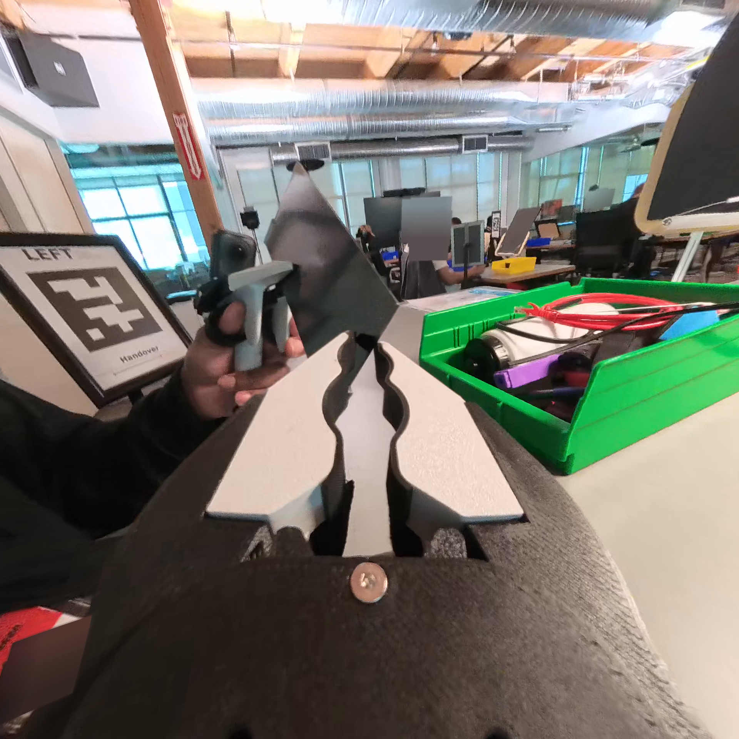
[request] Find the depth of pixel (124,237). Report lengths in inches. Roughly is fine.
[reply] Its depth is about 177in.
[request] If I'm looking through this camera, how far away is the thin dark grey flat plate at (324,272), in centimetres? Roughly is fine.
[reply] It's 19cm away.
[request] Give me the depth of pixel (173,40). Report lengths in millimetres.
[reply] Roughly 2920mm from the viewpoint.
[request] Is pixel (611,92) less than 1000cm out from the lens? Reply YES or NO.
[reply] YES
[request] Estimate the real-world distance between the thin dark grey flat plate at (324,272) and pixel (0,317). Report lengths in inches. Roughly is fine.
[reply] About 116in.
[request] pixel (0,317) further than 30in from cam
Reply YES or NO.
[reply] YES
